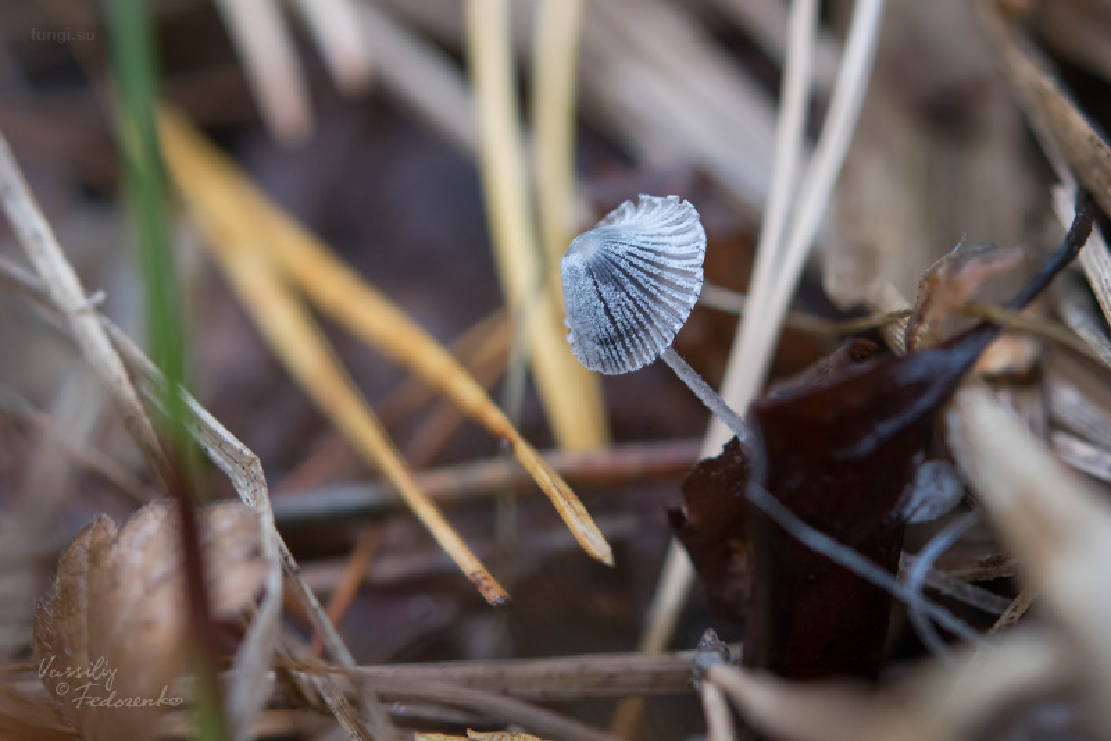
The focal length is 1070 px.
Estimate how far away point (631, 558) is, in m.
0.070
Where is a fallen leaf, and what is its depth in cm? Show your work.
Position in the image: (838, 488)
Endpoints: (742, 659), (1083, 205)
Apparent size = sqrt((1083 - 742)**2 + (659 - 205)**2) = 568 px
Real size ~ 2.6 cm
Distance from the camera = focal length * real size / apparent size = 1070 * 2.6 / 568 = 4.9 cm
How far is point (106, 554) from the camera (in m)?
0.050
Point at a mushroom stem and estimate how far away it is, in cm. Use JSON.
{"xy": [707, 395], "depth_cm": 5.3}
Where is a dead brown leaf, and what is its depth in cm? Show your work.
Position in the image: (135, 613)
Endpoints: (60, 705), (227, 505)
Apparent size = sqrt((227 - 60)**2 + (705 - 505)**2) = 261 px
Real size ~ 1.2 cm
Distance from the camera = focal length * real size / apparent size = 1070 * 1.2 / 261 = 4.9 cm
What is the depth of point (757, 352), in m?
0.068
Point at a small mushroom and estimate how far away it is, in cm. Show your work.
Position in the image: (639, 292)
Endpoints: (620, 206), (742, 442)
Apparent size = sqrt((742 - 620)**2 + (442 - 206)**2) = 266 px
Real size ~ 1.3 cm
Distance from the camera = focal length * real size / apparent size = 1070 * 1.3 / 266 = 5.2 cm
